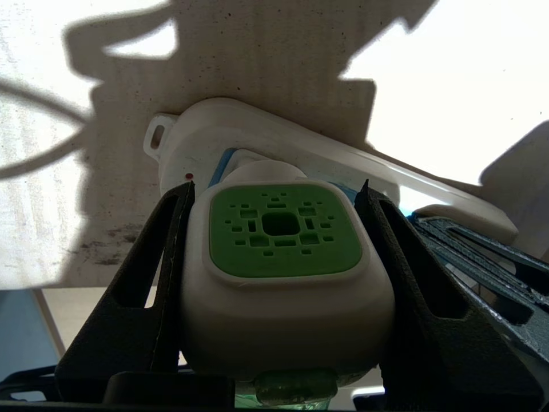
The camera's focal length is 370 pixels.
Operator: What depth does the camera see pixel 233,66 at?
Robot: 14.9 centimeters
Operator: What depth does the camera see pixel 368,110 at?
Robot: 17.1 centimeters
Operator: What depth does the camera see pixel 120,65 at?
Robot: 14.3 centimeters
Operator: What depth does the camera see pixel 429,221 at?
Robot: 18.1 centimeters
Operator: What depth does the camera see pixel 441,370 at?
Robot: 6.5 centimeters
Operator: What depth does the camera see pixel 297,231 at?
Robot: 8.7 centimeters
